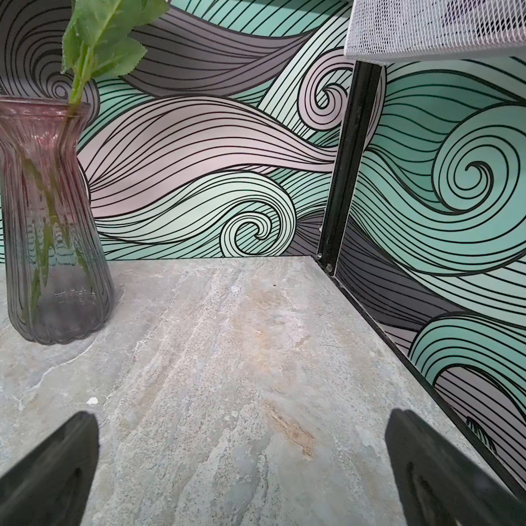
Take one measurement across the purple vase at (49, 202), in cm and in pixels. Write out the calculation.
Actual size ≈ 21.3 cm
Endpoints: (23, 98), (84, 337)
Apparent size = √((84 − 23)² + (337 − 98)²) = 247 px
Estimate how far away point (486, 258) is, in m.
0.29
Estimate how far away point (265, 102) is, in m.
0.47
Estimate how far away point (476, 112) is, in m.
0.30
